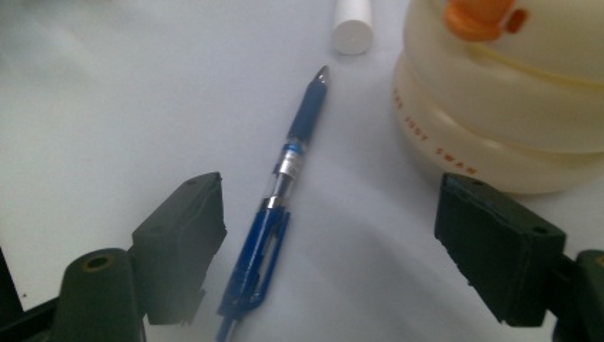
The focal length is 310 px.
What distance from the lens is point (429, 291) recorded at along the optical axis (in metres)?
0.124

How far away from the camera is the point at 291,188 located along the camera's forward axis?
0.480ft

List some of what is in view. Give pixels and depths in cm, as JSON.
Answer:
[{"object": "pen", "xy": [285, 185], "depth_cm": 14.3}, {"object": "orange knob", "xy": [483, 14], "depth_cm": 7.8}]

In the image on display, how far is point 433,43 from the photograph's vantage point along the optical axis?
105 mm

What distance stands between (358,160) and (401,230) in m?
0.040

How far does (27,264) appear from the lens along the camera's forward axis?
0.475 feet

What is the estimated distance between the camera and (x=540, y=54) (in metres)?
0.078

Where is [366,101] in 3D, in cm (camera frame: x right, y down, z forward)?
(3.6, -3.8, 17.3)

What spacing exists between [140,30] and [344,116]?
16.5cm

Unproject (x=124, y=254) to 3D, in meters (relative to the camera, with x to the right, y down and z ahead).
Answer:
(-0.037, 0.018, 0.064)

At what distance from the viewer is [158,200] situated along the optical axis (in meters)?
0.154

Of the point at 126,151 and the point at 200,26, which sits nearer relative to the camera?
the point at 126,151

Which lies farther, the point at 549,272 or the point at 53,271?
the point at 53,271

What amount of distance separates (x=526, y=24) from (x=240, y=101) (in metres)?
0.140

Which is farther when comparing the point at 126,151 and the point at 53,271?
the point at 126,151

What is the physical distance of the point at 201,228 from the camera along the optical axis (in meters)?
0.079

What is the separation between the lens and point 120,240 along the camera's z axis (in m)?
0.146

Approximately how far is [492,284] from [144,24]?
0.258 m
